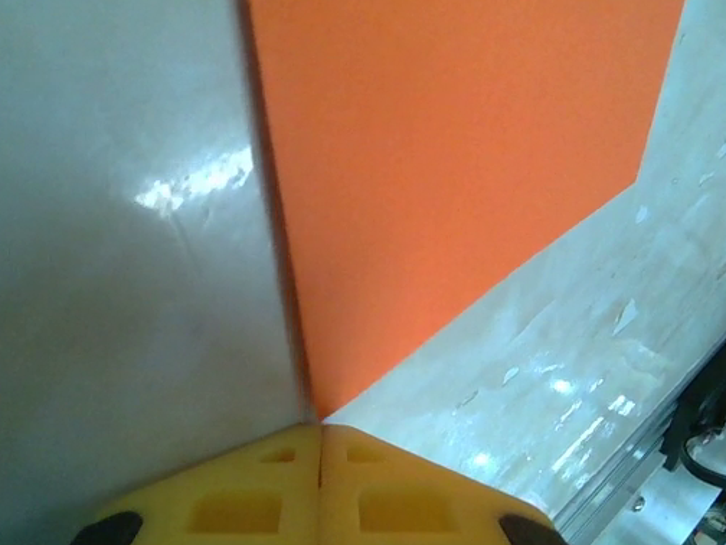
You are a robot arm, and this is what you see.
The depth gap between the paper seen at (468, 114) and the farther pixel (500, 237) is 2.3 centimetres.
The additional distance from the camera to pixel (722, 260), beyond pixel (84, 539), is 18.1 centimetres.
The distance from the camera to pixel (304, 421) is 9.1 centimetres.
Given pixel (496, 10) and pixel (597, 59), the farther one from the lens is pixel (597, 59).
